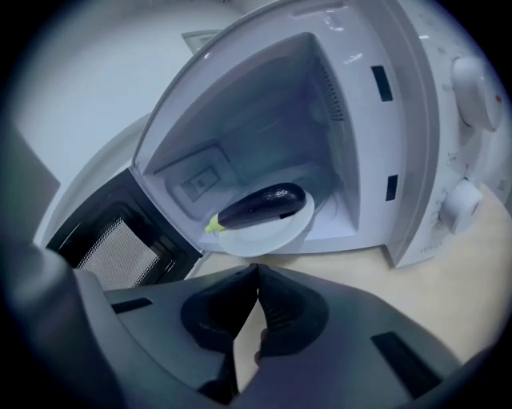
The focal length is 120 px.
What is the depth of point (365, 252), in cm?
13.1
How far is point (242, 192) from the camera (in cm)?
36.6
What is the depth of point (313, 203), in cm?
14.8
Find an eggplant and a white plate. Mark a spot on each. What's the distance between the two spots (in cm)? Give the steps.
Eggplant: at (282, 199), depth ≈ 14.6 cm
White plate: at (260, 239), depth ≈ 15.1 cm
Gap across the image ≈ 5.7 cm
Depth gap = 15.1 - 14.6 = 0.5 cm
Straight-line distance = √(gap across the image² + depth gap²) = √(5.7² + 0.5²) = 5.7 cm
